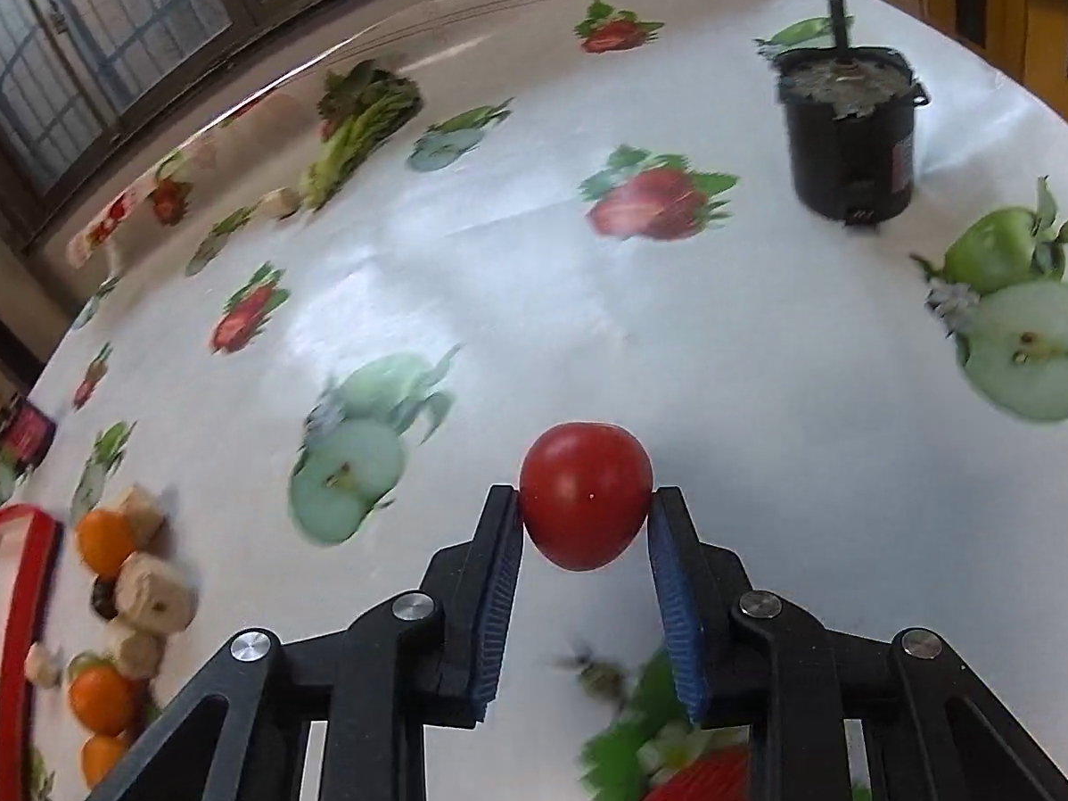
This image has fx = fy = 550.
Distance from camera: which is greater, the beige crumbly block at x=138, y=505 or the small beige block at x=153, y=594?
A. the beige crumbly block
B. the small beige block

A. the beige crumbly block

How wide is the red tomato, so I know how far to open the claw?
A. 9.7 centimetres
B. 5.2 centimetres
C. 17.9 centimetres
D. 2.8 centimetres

D. 2.8 centimetres

